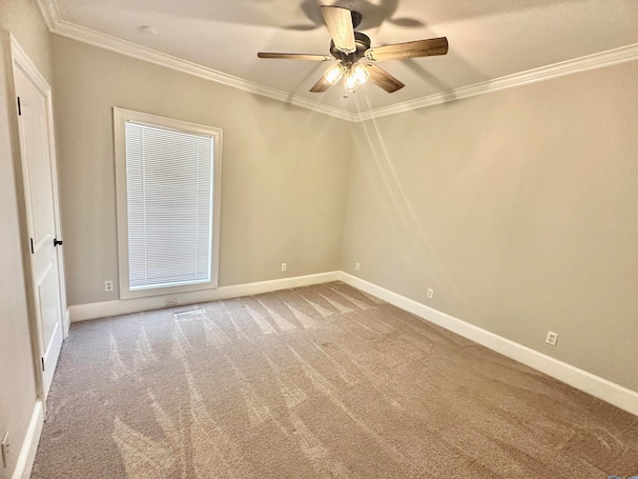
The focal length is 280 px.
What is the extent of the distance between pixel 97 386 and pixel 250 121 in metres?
3.01

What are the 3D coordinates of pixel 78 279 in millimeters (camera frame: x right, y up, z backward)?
(-2372, -391, -2683)

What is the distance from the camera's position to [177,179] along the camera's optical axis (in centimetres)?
304

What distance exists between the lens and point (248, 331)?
2892 millimetres

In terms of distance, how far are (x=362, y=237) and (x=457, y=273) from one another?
152cm

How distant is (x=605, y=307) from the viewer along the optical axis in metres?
2.30

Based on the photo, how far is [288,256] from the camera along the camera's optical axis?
414cm

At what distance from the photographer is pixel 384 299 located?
404 centimetres

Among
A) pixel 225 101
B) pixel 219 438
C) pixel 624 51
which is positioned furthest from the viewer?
pixel 225 101

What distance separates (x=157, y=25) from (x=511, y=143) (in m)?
3.34

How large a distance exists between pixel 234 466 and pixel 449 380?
181 centimetres

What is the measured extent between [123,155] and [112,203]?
19.4 inches

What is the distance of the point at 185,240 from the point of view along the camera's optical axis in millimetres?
3240

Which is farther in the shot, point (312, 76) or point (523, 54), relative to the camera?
point (312, 76)

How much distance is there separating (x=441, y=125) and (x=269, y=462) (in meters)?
3.58

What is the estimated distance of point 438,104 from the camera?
332cm

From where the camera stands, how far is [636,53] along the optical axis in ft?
6.83

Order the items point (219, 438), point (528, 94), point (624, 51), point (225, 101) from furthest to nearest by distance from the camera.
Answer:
point (225, 101) > point (528, 94) > point (624, 51) > point (219, 438)

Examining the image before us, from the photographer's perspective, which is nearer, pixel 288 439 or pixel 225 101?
pixel 288 439

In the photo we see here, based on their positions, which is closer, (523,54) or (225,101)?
(523,54)

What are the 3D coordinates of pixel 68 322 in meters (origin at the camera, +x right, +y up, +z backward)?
(-2.39, -0.79, -2.61)

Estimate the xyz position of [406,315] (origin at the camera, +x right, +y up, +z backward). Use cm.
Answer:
(111, -97, -360)

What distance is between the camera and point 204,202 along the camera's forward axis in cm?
328
